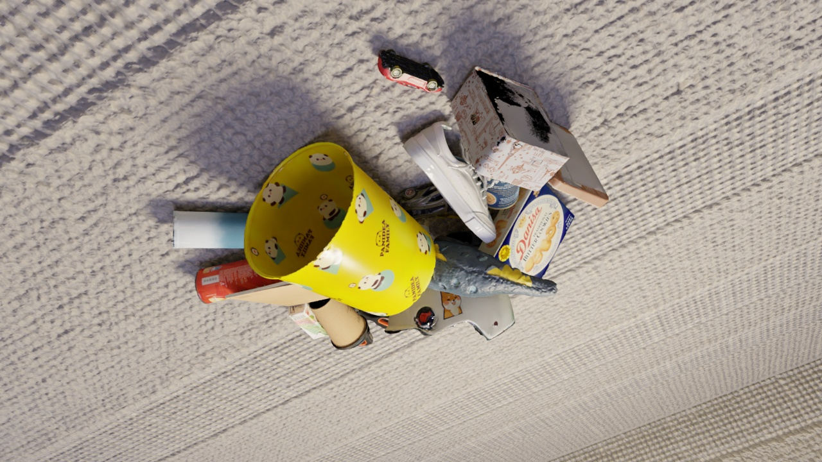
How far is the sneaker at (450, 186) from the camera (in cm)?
101.3
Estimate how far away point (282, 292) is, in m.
1.117
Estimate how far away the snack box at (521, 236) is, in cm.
115.3
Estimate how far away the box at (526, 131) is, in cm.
93.4
